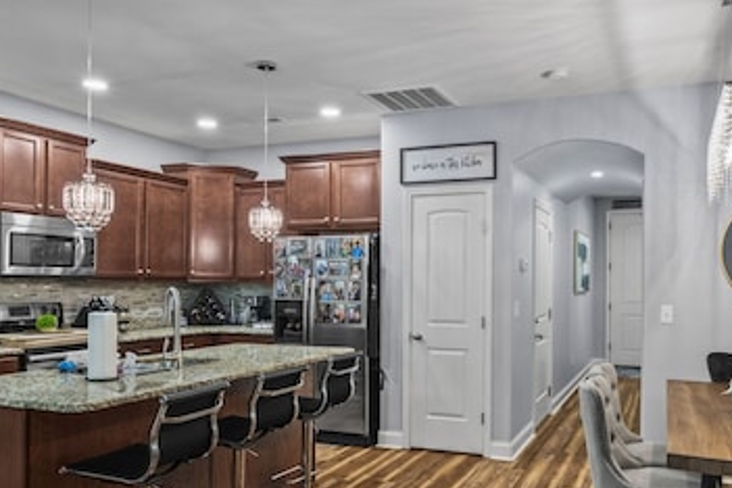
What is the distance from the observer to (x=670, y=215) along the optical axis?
172 inches

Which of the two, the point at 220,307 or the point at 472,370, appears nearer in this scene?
the point at 472,370

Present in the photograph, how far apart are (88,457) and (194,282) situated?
4.02m

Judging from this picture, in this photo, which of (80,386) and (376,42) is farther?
(376,42)

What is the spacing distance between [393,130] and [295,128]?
3.58 feet

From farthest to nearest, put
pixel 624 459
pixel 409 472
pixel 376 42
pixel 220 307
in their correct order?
pixel 220 307, pixel 409 472, pixel 376 42, pixel 624 459

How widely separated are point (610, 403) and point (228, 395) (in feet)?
6.53

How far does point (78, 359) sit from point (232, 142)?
3817 mm

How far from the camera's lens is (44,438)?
260 cm

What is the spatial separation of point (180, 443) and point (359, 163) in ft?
11.5

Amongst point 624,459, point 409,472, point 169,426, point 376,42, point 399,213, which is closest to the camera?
point 169,426

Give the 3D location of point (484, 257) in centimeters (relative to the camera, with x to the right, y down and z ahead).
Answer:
(94, 11, 503)

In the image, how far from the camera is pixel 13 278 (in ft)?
17.2

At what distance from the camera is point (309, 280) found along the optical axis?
216 inches

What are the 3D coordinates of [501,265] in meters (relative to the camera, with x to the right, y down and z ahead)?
(1.06, 0.17, 4.99)

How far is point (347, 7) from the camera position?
3375mm

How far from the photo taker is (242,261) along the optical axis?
6622 mm

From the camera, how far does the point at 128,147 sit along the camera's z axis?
638 cm

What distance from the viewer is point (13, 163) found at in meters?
4.97

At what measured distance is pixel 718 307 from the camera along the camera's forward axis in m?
4.20

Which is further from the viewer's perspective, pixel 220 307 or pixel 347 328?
pixel 220 307

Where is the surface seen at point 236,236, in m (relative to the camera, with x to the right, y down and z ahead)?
(-1.26, -0.06, 6.64)

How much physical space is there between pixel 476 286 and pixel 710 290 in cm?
169
